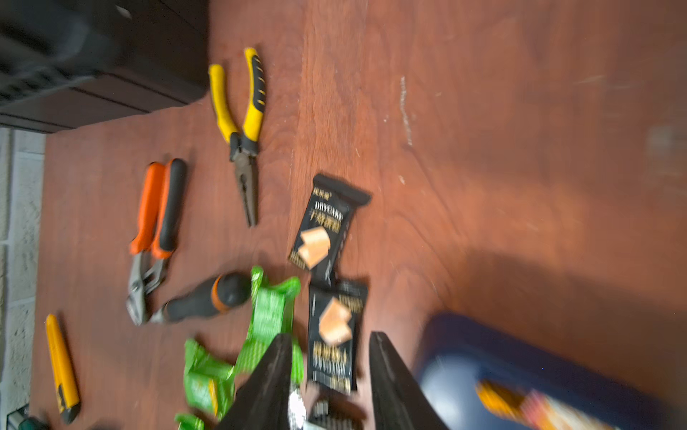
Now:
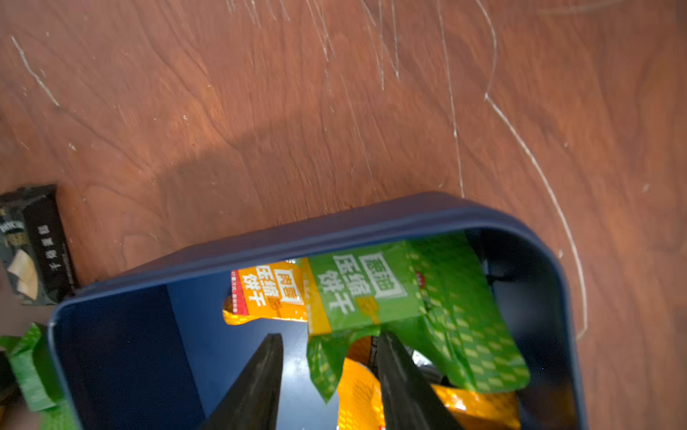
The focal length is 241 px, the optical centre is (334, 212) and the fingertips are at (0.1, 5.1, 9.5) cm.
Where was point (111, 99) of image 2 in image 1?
[465, 171]
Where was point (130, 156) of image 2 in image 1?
[453, 218]
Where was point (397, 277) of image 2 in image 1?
out of view
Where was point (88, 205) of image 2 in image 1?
[385, 226]
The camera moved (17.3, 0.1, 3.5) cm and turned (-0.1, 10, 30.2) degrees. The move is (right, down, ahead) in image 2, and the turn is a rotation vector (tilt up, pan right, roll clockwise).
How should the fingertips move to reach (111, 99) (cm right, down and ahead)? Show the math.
In image 1: (465, 171)
Lens distortion: small
Corrected for the turn = (465, 171) rotated by (0.1, -10, -30.2) degrees = (382, 127)
Shift in x = 382 - 111 = 271 px
Pixels from centre = 382 - 334 = 48 px
Depth = (focal length · move right - pixels from centre · move ahead) / shift = (241 · 17.3 - 48 · 3.5) / 271 = (4169.3 - 168) / 271 = 4001.3 / 271 = 14.8 cm
Right of the camera ≈ -13.8 cm
Down from the camera ≈ -6.5 cm
Offset = (right, down, depth) - fingertips = (-13.8, -6.5, 14.8) - (0.1, 5.1, 9.5) = (-13.9, -11.6, 5.3) cm
Would closing now pinch that exact spot? no
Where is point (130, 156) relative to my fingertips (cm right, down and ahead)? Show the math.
In image 1: (453, 218)
Lens distortion: small
Corrected for the turn = (453, 218) rotated by (0.1, -10, -30.2) degrees = (394, 171)
Shift in x = 394 - 130 = 264 px
Pixels from centre = 394 - 334 = 60 px
Depth = (focal length · move right - pixels from centre · move ahead) / shift = (241 · 17.3 - 60 · 3.5) / 264 = (4169.3 - 210) / 264 = 3959.3 / 264 = 15.0 cm
Right of the camera ≈ -12.7 cm
Down from the camera ≈ -3.3 cm
Offset = (right, down, depth) - fingertips = (-12.7, -3.3, 15.0) - (0.1, 5.1, 9.5) = (-12.8, -8.4, 5.5) cm
Would closing now pinch that exact spot? no
